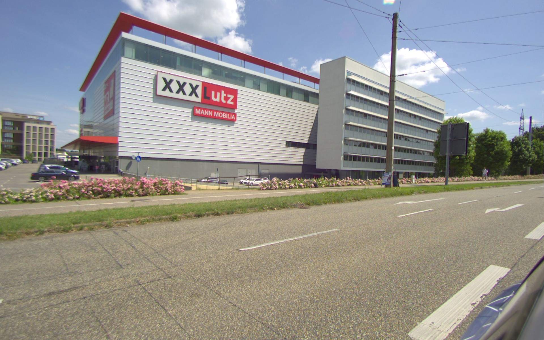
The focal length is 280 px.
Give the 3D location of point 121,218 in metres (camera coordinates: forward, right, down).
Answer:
(7.25, -3.79, 1.27)

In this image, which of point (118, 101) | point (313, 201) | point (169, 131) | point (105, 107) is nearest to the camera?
point (313, 201)

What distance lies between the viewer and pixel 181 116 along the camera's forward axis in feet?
187

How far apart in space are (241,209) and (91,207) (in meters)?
4.66

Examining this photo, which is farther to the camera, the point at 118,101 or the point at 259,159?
the point at 259,159

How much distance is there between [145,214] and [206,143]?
54.4m

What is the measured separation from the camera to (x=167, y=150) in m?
55.5

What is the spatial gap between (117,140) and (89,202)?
148 feet

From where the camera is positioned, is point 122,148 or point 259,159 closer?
point 122,148

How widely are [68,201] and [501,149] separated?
52338 millimetres

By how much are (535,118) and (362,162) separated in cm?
3244

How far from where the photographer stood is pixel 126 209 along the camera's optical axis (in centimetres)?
803

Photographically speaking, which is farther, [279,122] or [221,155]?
[279,122]

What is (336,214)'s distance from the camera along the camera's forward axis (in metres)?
9.22

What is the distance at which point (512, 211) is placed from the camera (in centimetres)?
1003

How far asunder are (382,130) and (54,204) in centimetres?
7484

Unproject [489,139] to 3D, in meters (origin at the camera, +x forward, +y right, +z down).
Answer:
(43.00, 33.83, -3.99)

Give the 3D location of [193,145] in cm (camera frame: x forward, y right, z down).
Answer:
(5886, -1562, -421)

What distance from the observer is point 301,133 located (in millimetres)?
78587

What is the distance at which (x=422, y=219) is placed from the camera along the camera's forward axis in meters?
8.39

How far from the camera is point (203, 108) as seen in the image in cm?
5953

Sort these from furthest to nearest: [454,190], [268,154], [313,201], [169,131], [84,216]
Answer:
[268,154] > [169,131] > [454,190] > [313,201] > [84,216]

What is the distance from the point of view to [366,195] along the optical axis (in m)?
14.2
